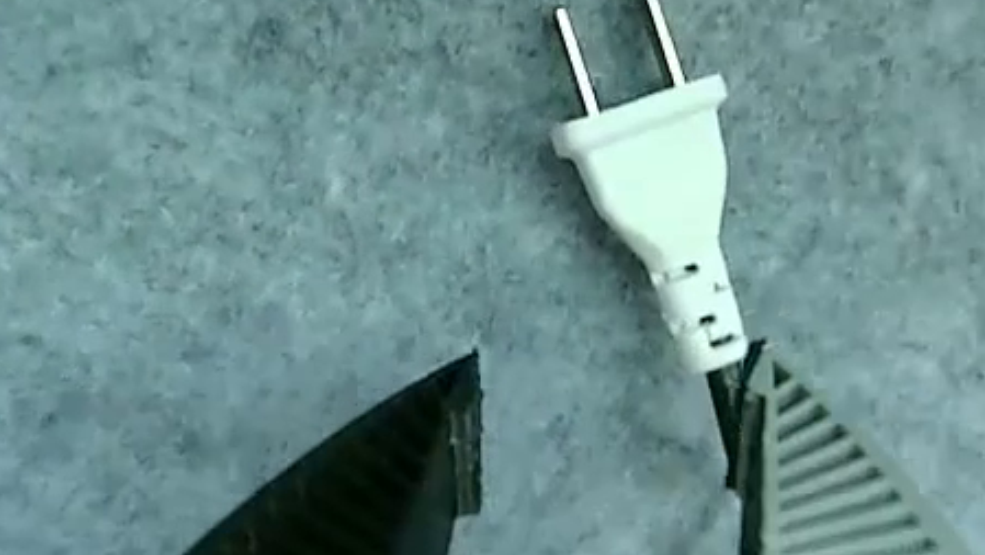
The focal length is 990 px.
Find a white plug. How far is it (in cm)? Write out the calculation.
Position in the image: (648, 154)
Endpoints: (585, 184), (725, 172)
Apparent span = √((725 - 585)² + (184 - 172)²) = 141 px
True span ≈ 1.9 cm
Distance from the camera = focal length · true span / apparent span = 990 · 1.9 / 141 = 13.3 cm
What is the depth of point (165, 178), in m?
0.135
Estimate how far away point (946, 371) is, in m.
0.157
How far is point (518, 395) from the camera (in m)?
0.149
